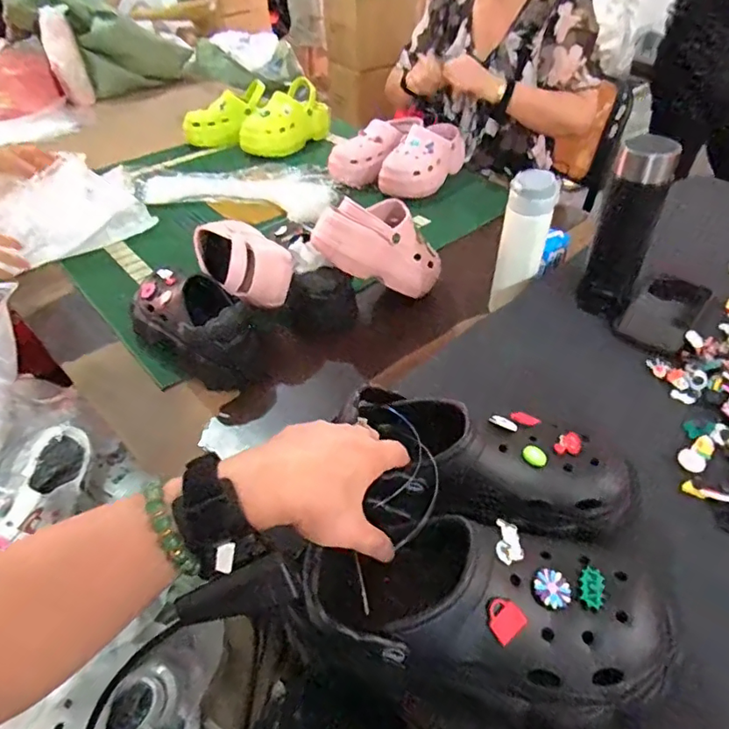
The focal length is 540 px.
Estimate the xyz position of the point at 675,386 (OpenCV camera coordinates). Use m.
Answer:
(0.340, 0.024, 0.587)

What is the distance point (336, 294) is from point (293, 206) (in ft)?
1.232

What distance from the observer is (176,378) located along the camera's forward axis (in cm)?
76.5

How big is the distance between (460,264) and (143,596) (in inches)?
31.01

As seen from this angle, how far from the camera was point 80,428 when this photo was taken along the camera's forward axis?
2.542 feet

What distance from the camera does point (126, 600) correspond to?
0.320 metres

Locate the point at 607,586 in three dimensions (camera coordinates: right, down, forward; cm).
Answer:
(16.1, 14.7, 35.4)

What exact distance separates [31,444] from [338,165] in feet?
2.604

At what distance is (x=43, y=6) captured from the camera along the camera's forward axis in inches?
58.86

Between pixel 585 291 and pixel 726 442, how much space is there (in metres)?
0.241

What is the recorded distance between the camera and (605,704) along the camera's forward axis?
1.088 feet

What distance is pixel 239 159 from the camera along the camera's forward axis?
1.357m

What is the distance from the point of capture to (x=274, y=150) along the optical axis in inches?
52.68

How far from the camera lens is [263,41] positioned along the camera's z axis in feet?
6.457

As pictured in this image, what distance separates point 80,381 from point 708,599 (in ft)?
2.691

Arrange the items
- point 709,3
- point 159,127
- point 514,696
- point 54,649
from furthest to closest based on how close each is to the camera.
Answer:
point 159,127 > point 709,3 > point 514,696 > point 54,649

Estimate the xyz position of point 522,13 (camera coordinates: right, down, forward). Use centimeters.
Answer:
(35.1, -77.9, 119.1)

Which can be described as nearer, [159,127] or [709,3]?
[709,3]

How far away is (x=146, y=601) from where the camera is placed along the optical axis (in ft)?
1.063

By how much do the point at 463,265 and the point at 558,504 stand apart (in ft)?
2.053

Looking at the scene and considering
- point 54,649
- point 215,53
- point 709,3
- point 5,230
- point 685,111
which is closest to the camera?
point 54,649

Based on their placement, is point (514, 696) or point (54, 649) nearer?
point (54, 649)

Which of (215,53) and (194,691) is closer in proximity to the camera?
(194,691)
